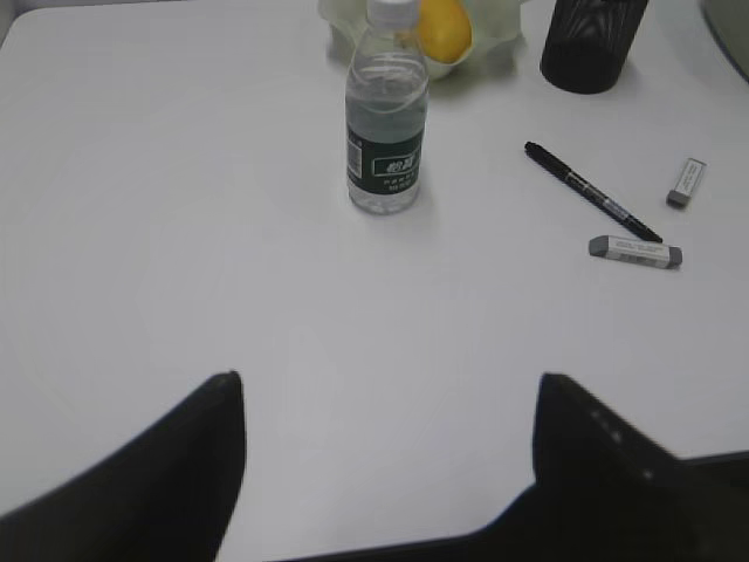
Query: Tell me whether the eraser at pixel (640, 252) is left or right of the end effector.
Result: right
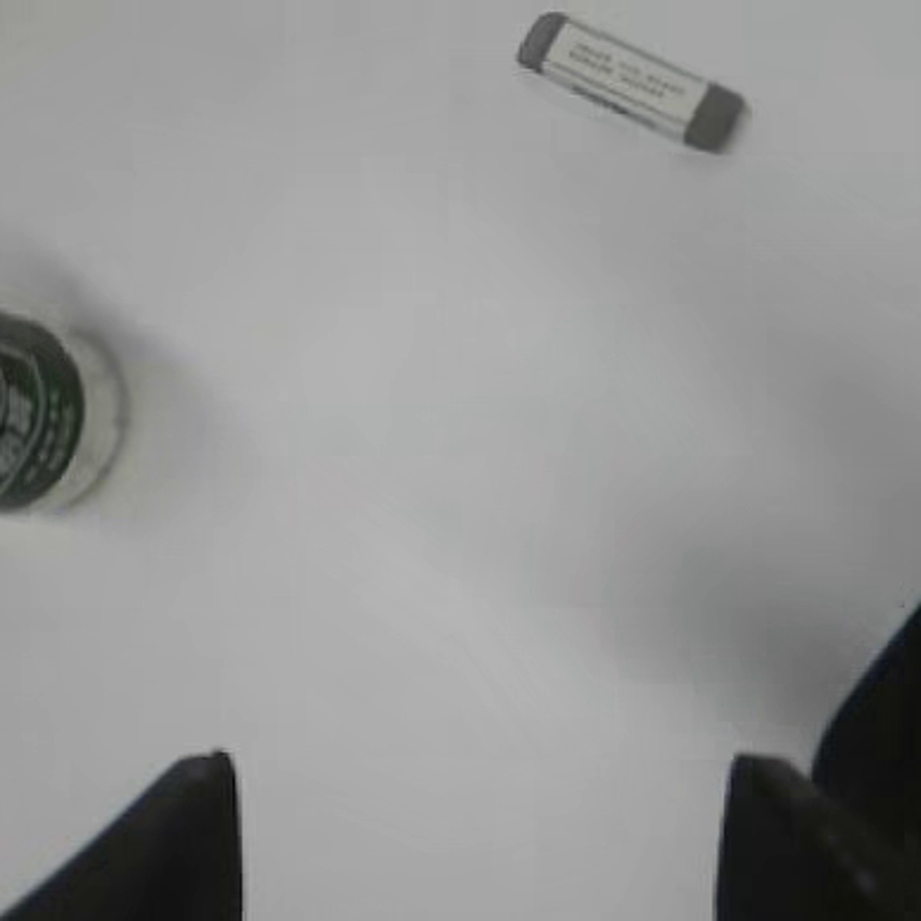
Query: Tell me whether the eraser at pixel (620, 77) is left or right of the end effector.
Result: right
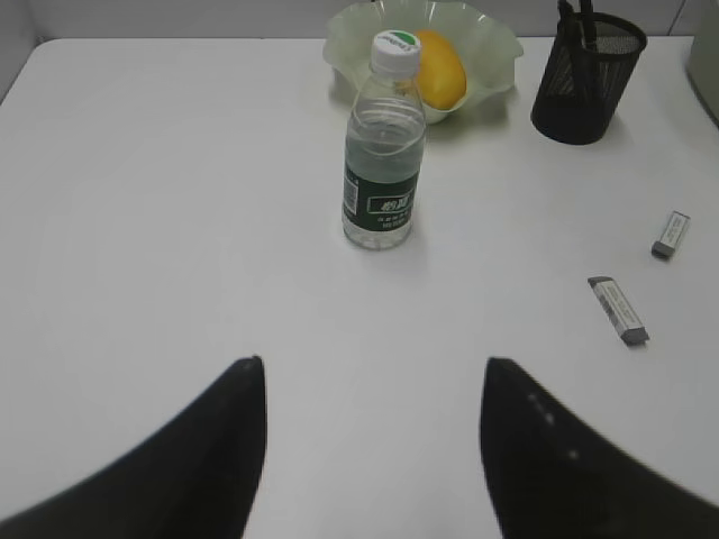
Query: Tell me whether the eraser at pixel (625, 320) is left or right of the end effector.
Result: right
